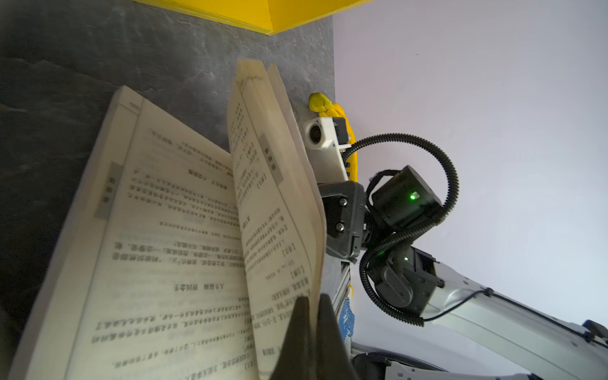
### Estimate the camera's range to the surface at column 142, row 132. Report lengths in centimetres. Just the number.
12.4

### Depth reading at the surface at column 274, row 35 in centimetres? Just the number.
28.8

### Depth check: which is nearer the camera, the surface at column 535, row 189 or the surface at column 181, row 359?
surface at column 181, row 359

